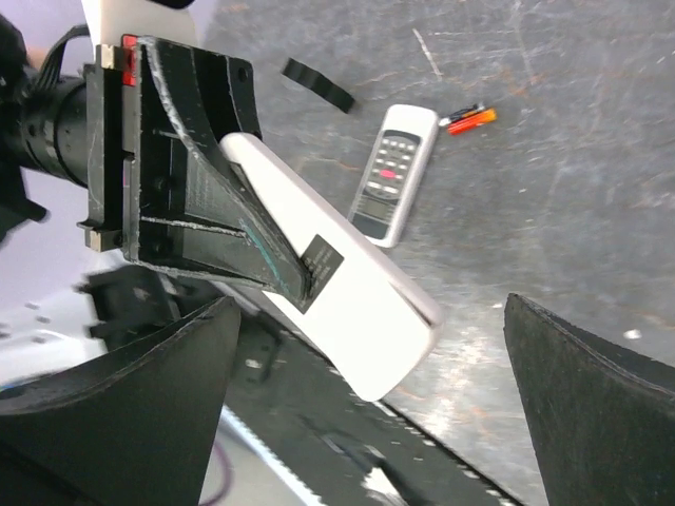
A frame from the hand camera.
Tell me the distance between the camera and pixel (662, 389). In millimeters, please. A rough figure will do.
69
Range to pixel (380, 118)? In millimeters, please. A rough figure will do.
459
between pixel (226, 429) and pixel (236, 281) which is further from camera
pixel (226, 429)
